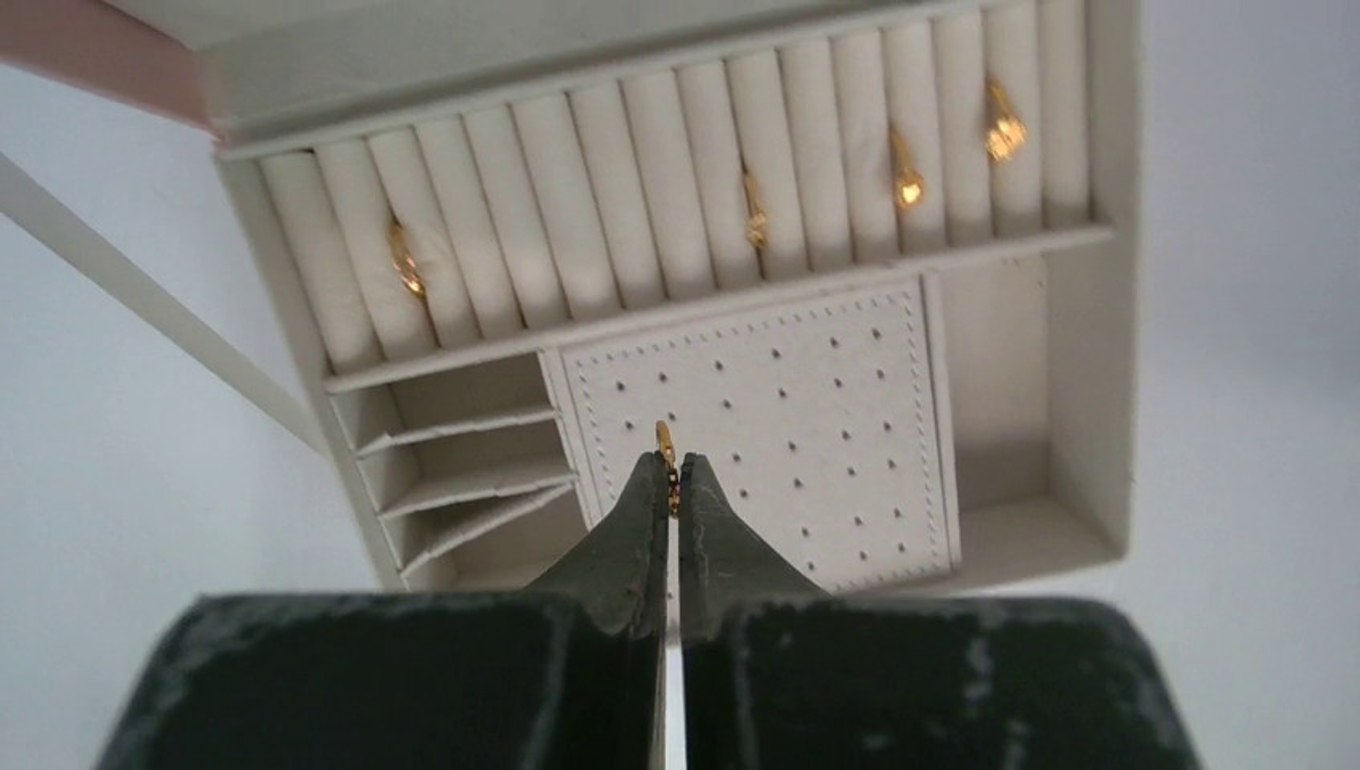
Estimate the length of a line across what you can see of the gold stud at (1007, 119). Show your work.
Actual size ≈ 1.6 cm
Endpoints: (1007, 93), (1007, 159)
Apparent size = 159 − 93 = 66 px
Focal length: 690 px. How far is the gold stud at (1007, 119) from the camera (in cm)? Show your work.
Distance = focal length × actual size / apparent size = 690 × 1.6 / 66 = 16.7 cm
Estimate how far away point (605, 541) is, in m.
0.095
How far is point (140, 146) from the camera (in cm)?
23.6
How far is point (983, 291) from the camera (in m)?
0.221
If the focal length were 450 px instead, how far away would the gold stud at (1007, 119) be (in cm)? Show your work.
Distance = focal length × actual size / apparent size = 450 × 1.6 / 66 = 10.9 cm
